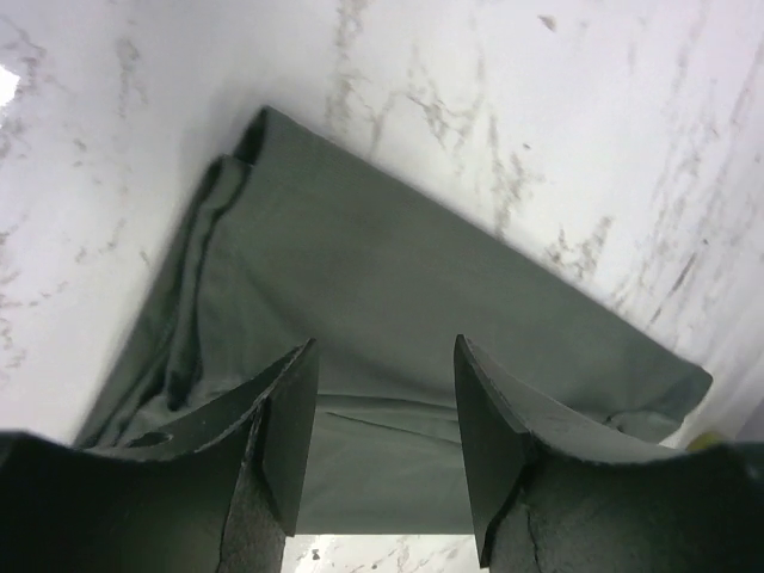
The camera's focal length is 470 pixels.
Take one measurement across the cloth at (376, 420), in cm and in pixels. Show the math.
Physical size ≈ 22.1 cm
Edges: (313, 532), (484, 234)
Size in pixels = √((484 − 313)² + (532 − 234)²) = 344 px
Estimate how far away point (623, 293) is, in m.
0.389
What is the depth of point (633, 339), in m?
0.419
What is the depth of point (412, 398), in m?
0.292
